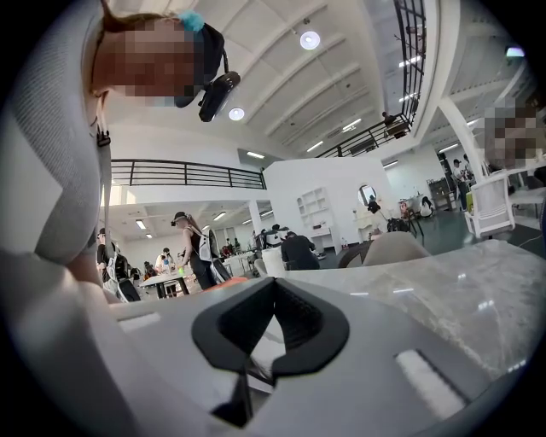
The spot at (334, 229) lies at roughly 3.33 metres from the camera.
Measured point to point, the spot at (336, 282) and the spot at (334, 229) are 3.18 metres apart.
The spot at (301, 160) sits 4.05 metres from the camera.
The estimated depth of the spot at (270, 217) from the camera is 7.67 metres.
Between the spot at (336, 282) and the spot at (271, 110), the one that lies farther from the camera is the spot at (271, 110).
From the lens, the spot at (345, 201) is about 3.24 metres away.
Looking through the camera, the spot at (389, 170) is about 4.04 metres away.
